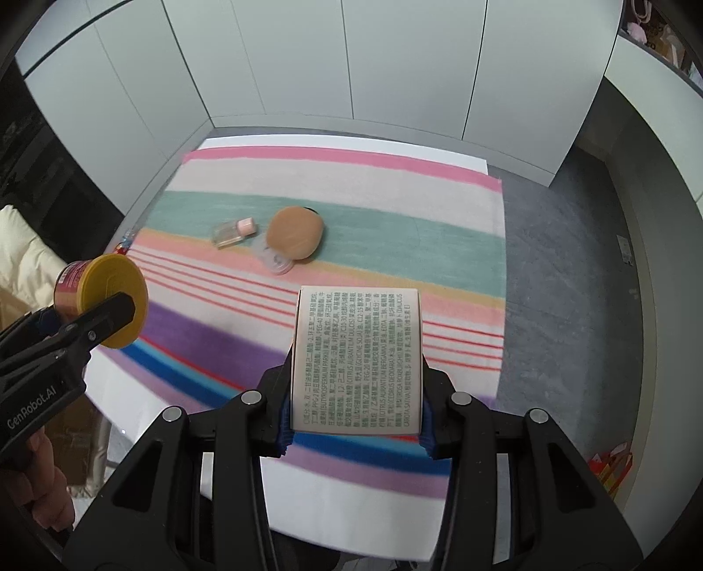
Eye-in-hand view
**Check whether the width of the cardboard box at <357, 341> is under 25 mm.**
no

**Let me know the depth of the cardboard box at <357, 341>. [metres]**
I'd say 0.086 m.

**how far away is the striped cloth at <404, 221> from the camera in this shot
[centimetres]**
It's about 31.6 cm away.

